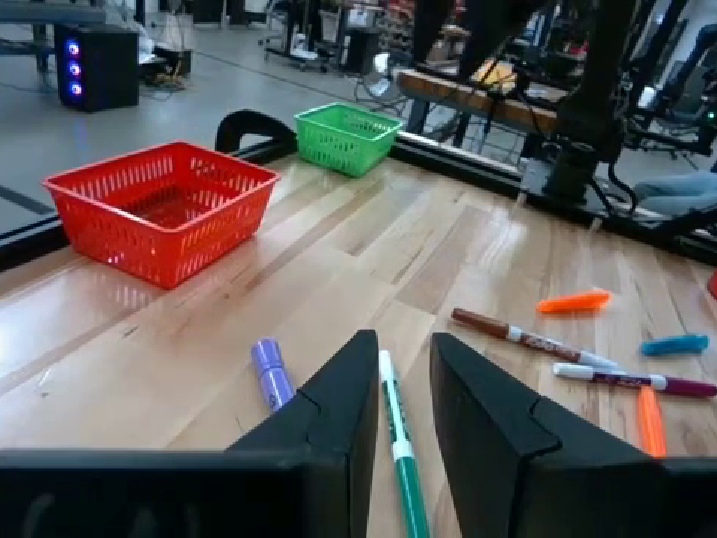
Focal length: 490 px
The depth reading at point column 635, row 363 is 402mm.
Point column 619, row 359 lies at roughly 403mm from the camera.
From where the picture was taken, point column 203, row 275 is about 380mm away.
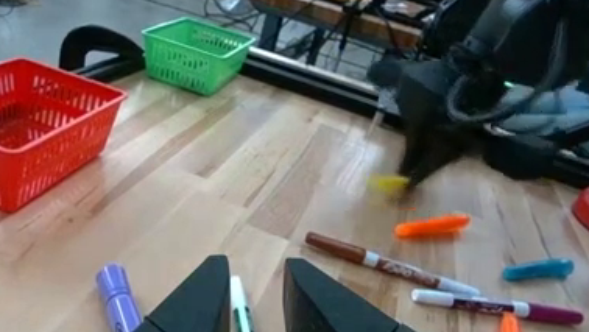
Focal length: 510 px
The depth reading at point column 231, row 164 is 495mm.
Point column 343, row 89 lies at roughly 810mm from the camera.
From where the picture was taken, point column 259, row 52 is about 831mm away.
